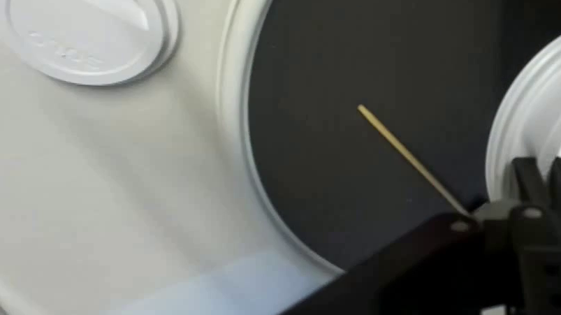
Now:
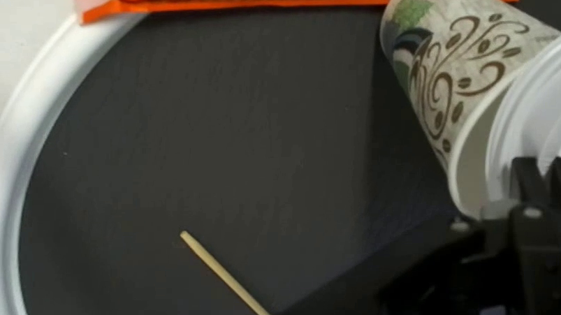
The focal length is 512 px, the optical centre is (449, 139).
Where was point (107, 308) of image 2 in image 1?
[311, 168]
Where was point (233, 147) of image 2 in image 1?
[393, 30]
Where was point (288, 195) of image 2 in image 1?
[438, 69]
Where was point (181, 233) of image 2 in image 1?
[359, 106]
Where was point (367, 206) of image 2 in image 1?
[502, 75]
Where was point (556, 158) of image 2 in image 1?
moved
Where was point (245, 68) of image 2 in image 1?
out of view
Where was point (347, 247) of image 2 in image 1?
[486, 112]
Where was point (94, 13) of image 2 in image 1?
out of view
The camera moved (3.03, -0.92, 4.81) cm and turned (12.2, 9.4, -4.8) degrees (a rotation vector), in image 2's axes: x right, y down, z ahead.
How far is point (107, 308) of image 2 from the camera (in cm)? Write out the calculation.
Same point in image 1: (311, 168)
Lens distortion: small
Without the rotation = (311, 168) rotated by (-12.2, -9.4, 4.8) degrees = (202, 269)
Disparity in x = 202 - 107 = 95 px
Pixels from centre = 202 - 449 = -247 px
Depth = (focal length * move right - pixels from centre * move ahead) / disparity = (512 * 3.03 - (-247) * 4.81) / 95 = (1551.36 - (-1188.07)) / 95 = 2739.43 / 95 = 28.8 cm
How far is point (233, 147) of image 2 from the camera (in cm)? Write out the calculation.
Same point in image 1: (393, 30)
Lens distortion: small
Without the rotation = (393, 30) rotated by (-12.2, -9.4, 4.8) degrees = (313, 131)
Disparity in x = 313 - 233 = 80 px
Pixels from centre = 313 - 449 = -136 px
Depth = (focal length * move right - pixels from centre * move ahead) / disparity = (512 * 3.03 - (-136) * 4.81) / 80 = (1551.36 - (-654.16)) / 80 = 2205.52 / 80 = 27.6 cm
